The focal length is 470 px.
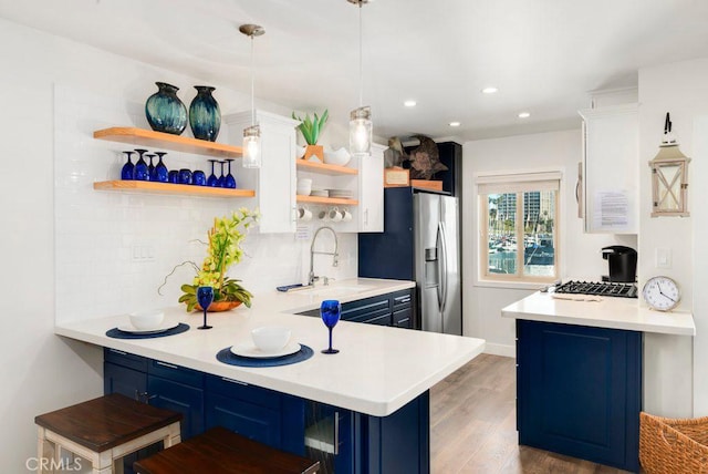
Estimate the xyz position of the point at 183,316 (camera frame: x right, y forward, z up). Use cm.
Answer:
(-98, 271, -46)

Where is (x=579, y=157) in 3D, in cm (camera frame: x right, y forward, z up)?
(232, 485, 81)

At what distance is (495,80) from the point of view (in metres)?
3.33

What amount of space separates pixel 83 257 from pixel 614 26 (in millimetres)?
3110

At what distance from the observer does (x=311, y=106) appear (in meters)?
3.99

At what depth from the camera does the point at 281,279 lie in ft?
12.8

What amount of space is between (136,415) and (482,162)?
14.8 feet

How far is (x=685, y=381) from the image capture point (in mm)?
2703

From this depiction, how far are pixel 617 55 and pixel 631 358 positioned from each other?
178 centimetres

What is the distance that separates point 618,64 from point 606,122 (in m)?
0.42

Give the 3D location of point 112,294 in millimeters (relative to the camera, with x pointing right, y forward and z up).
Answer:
(-1421, 2766, -335)

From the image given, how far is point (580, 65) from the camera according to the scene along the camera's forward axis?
9.95ft

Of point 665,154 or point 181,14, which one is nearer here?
point 181,14

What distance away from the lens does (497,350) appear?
5.33 meters

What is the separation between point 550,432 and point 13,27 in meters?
3.75

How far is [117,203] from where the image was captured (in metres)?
2.79

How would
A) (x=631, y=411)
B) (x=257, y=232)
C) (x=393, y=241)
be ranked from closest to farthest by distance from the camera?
1. (x=631, y=411)
2. (x=257, y=232)
3. (x=393, y=241)

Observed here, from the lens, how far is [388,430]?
181 cm

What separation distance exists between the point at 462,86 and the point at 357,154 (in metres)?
1.62

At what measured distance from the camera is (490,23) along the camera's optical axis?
2.40 m

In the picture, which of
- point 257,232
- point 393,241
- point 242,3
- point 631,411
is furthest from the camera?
point 393,241

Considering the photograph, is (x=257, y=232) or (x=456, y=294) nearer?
(x=257, y=232)

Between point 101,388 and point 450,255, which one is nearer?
point 101,388
